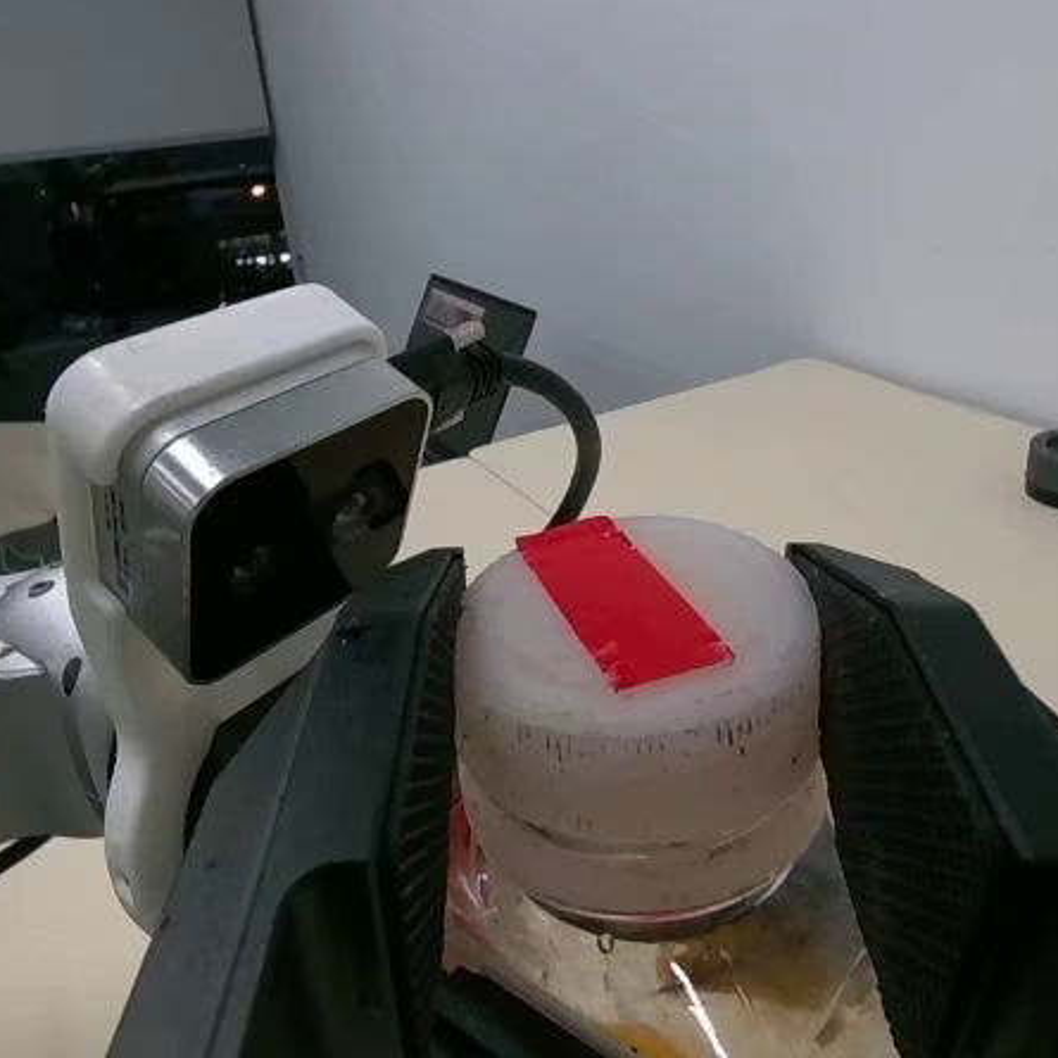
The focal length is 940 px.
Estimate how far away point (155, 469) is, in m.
0.11
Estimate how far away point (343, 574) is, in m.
0.14
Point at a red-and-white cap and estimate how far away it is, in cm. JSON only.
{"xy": [633, 671], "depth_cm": 8.2}
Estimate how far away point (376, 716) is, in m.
0.07
